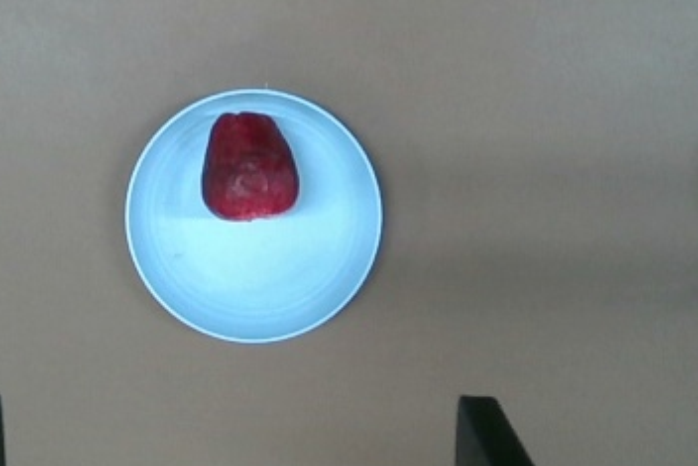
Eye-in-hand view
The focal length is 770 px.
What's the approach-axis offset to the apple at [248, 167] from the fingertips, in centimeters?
I'd say 36.5 cm.
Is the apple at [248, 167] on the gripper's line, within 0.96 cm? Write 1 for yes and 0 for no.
0
